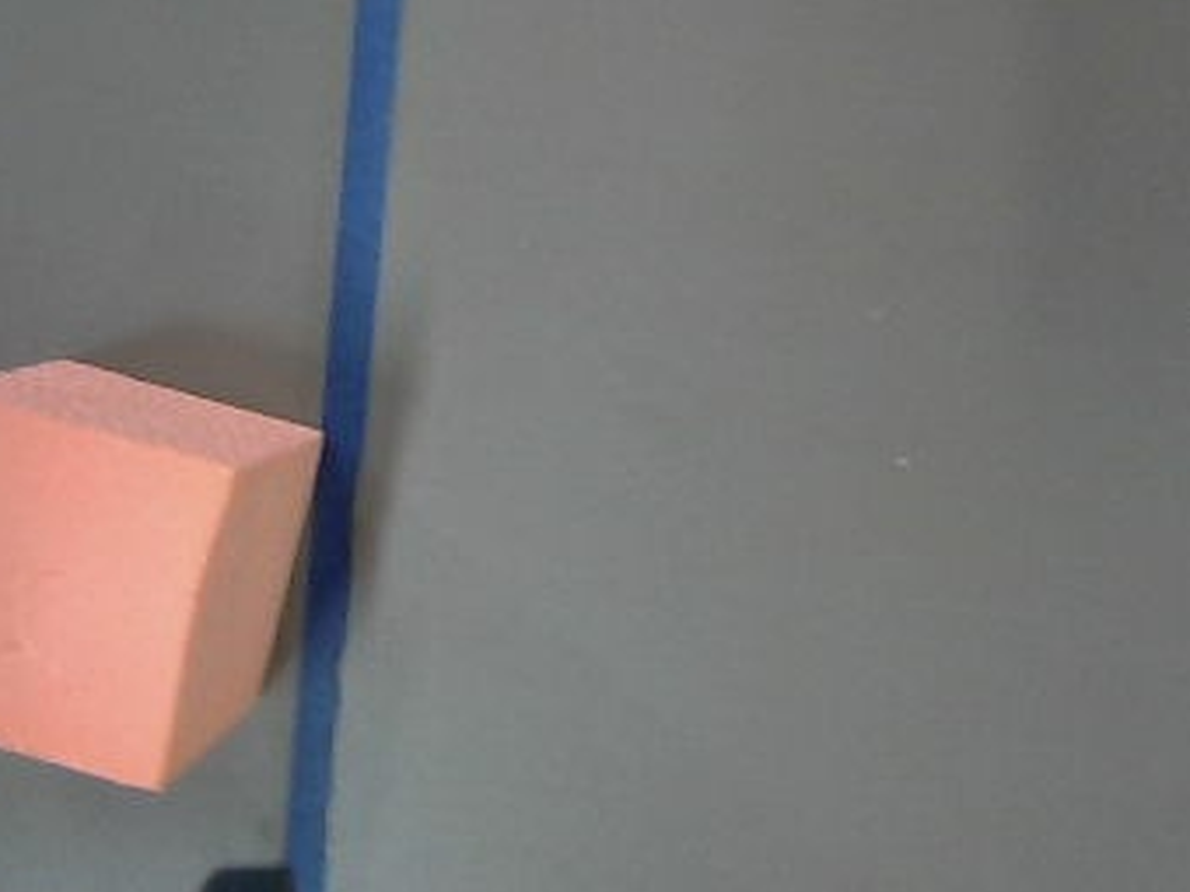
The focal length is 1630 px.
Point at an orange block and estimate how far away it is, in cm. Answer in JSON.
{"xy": [89, 571], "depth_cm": 29.3}
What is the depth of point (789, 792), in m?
0.355
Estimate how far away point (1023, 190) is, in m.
0.343
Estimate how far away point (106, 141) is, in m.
0.350
